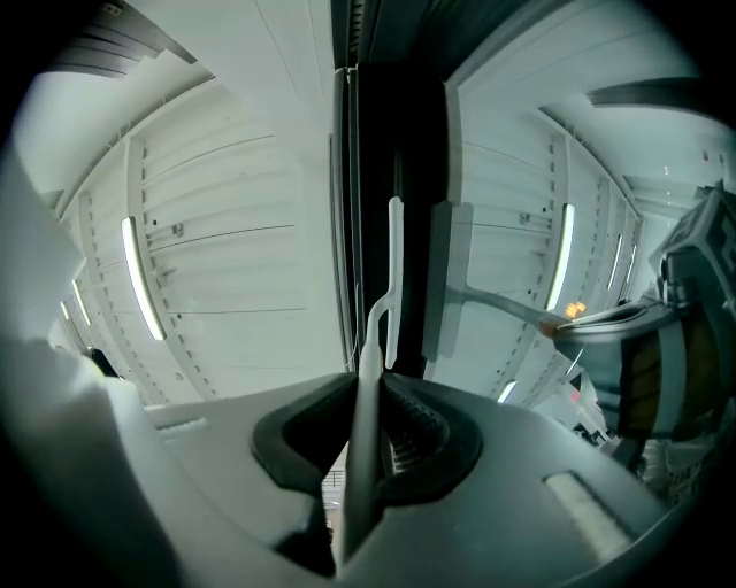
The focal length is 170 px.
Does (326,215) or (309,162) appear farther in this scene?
(326,215)

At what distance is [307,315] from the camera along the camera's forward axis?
1501mm

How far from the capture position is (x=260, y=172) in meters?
1.043

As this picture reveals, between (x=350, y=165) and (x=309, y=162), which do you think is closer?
(x=350, y=165)

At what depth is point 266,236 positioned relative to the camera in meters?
1.222

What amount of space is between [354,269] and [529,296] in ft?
8.096

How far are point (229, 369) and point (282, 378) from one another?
2.275ft

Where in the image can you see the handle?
(366,386)

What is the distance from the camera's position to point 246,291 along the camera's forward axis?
1363mm

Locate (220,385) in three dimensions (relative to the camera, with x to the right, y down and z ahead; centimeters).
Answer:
(-202.3, 130.1, 175.0)

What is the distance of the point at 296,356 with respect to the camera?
65.64 inches

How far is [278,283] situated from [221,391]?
2.021 m

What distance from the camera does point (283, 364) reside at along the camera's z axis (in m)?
1.700

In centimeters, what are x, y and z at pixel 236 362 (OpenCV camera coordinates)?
(-153.7, 84.2, 163.7)

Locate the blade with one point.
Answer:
(393,270)

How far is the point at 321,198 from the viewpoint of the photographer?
2.994ft

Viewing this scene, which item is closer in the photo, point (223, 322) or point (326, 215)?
point (326, 215)

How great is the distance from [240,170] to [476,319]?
2.577 m

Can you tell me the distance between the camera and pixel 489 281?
61.61 inches
